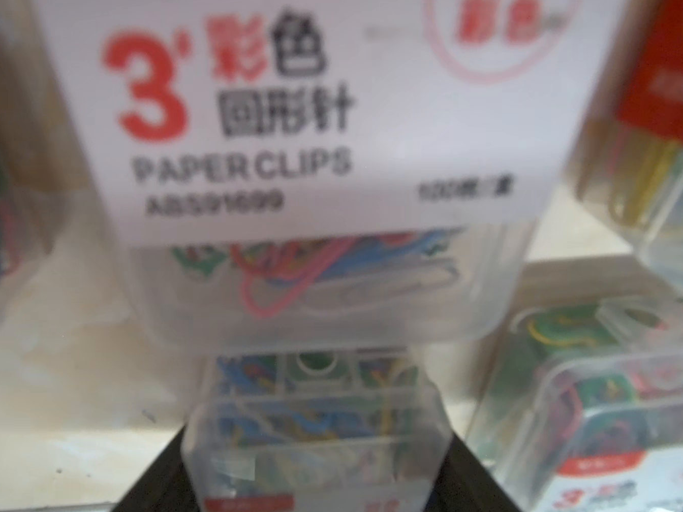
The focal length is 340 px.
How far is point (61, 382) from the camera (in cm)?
8.5
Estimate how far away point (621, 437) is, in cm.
7.0
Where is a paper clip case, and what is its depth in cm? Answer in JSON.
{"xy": [637, 398], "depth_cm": 7.0}
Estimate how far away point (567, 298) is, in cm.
8.4
